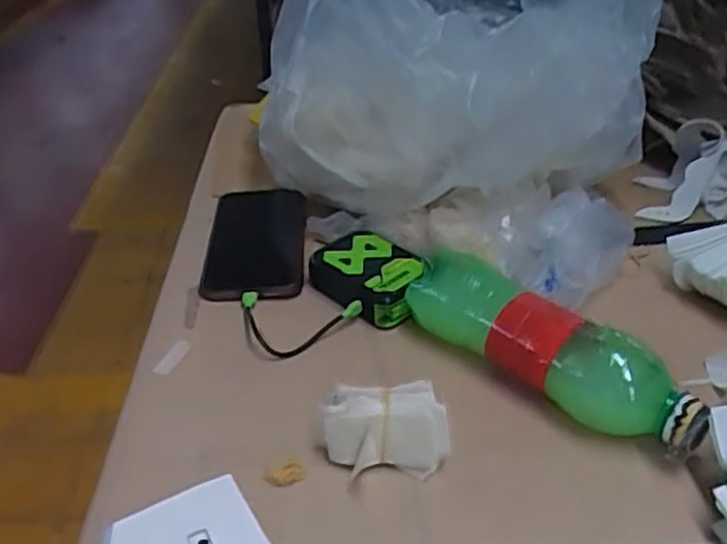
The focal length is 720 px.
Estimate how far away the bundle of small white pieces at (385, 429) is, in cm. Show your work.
Endpoints: (322, 429), (450, 429)
Real size ~ 7.3 cm
Apparent size = 450 - 322 = 128 px
Distance = focal length * real size / apparent size = 720 * 7.3 / 128 = 41.1 cm
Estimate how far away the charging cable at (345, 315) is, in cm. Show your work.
Endpoints: (240, 301), (362, 310)
Real size ~ 8.8 cm
Apparent size = sqrt((362 - 240)**2 + (310 - 301)**2) = 122 px
Distance = focal length * real size / apparent size = 720 * 8.8 / 122 = 51.9 cm
